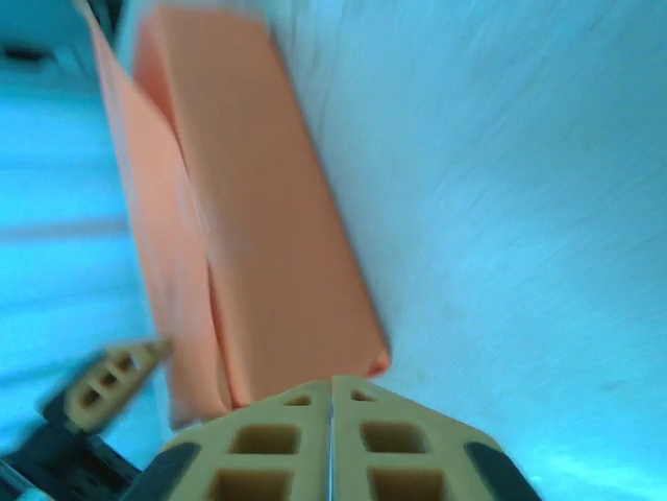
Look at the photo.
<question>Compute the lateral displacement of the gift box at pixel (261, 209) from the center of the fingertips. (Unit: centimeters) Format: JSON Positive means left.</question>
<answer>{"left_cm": 3.5}</answer>
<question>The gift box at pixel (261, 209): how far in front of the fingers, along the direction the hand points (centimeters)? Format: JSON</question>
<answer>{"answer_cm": 10.5}</answer>
